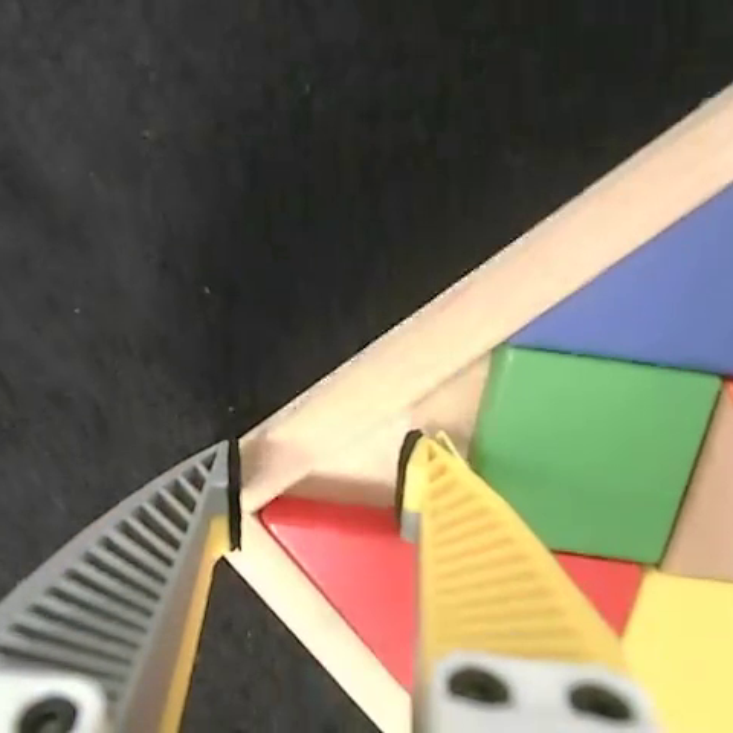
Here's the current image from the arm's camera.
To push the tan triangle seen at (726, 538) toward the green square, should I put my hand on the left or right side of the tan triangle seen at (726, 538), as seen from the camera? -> right
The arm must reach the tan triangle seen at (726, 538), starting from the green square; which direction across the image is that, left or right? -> right
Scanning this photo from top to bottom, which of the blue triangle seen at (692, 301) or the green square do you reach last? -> the green square
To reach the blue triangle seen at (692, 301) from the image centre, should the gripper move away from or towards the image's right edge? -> towards
